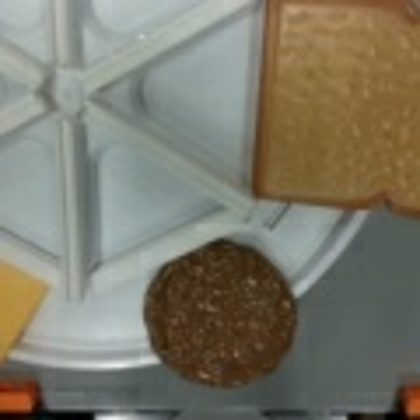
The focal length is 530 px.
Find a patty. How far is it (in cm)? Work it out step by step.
Position in the image: (222, 313)
Edge pixels: (154, 349), (286, 283)
Size in the image = sqrt((286 - 154)^2 + (349 - 283)^2) = 148 px
Actual size: about 7.2 cm
Depth = focal length * actual size / size in the image = 530 * 7.2 / 148 = 25.8 cm
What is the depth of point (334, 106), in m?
0.206
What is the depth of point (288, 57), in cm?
20.3
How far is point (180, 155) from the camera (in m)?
0.215
